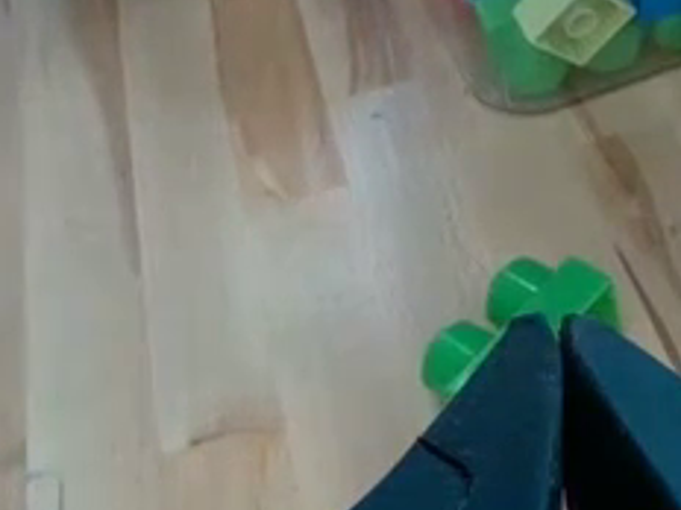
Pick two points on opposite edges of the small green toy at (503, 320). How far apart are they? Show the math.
Real size ≈ 6.4 cm
Endpoints: (425, 355), (604, 276)
Size in pixels = √((604 - 425)² + (355 - 276)²) = 196 px
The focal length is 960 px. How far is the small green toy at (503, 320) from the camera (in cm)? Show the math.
Distance from the camera = focal length × real size / size in pixels = 960 × 6.4 / 196 = 31.3 cm
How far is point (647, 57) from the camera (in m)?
0.400
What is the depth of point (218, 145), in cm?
41.3
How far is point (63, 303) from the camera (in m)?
0.369
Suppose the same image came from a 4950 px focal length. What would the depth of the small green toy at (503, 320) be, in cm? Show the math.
Distance from the camera = focal length × real size / size in pixels = 4950 × 6.4 / 196 = 161.6 cm
